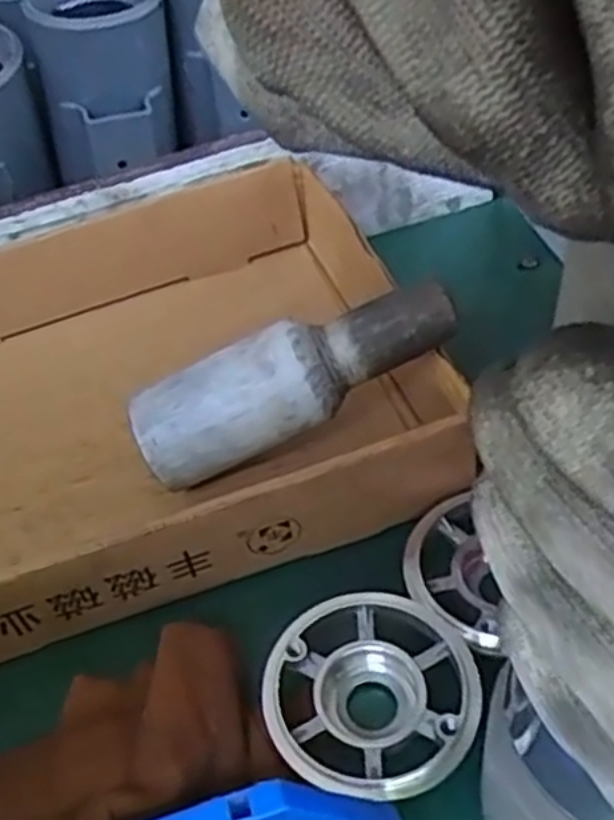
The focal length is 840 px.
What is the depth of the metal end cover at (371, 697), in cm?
32.5
